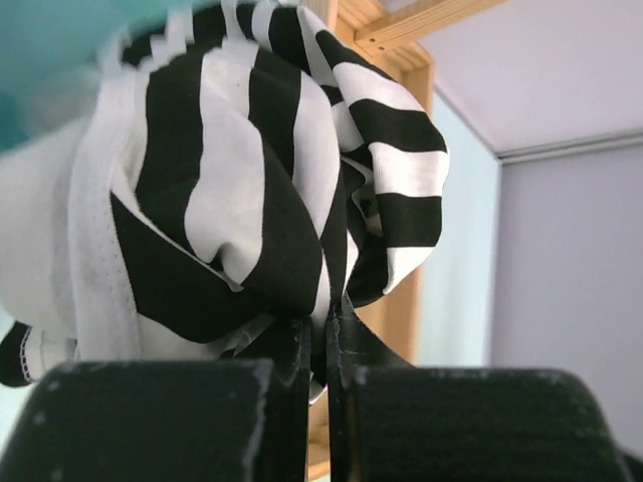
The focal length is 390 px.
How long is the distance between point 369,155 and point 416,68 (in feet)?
1.722

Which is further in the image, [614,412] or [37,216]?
[614,412]

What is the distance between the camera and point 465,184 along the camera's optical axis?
0.804m

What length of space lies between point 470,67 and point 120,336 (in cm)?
73.3

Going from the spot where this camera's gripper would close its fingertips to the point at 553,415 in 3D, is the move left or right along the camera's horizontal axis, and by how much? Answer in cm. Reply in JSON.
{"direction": "right", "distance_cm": 2.0}

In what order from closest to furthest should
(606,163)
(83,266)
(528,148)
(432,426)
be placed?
(432,426)
(83,266)
(606,163)
(528,148)

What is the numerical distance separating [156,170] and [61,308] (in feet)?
0.152

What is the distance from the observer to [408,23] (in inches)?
19.07

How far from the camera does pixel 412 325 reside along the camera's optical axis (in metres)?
0.543

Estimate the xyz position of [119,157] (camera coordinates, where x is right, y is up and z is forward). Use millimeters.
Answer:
(-55, 23, 104)

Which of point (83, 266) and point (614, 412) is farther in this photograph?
point (614, 412)

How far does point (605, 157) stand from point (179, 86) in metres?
0.987

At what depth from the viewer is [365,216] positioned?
0.149 m

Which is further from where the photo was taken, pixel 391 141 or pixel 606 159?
pixel 606 159

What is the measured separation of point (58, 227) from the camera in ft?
0.347

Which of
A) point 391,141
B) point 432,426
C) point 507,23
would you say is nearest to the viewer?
point 432,426

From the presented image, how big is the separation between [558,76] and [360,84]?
0.686 meters

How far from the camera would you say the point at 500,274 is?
929mm

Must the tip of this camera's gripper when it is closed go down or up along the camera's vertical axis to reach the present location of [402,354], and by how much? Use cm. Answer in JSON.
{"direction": "down", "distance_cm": 13.5}

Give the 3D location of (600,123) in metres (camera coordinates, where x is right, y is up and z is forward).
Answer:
(0.553, 0.243, 0.780)

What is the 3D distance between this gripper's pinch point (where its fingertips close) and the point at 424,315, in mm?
565

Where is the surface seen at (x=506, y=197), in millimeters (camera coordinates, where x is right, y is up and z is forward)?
(448, 115, 961)

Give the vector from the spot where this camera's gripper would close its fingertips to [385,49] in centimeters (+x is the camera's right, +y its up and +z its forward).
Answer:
(8.5, 28.7, 39.0)

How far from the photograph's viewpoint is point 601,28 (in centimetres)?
55.7

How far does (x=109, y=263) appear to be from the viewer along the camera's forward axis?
0.099m

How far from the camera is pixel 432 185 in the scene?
0.155 m

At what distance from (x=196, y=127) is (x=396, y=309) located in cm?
48.0
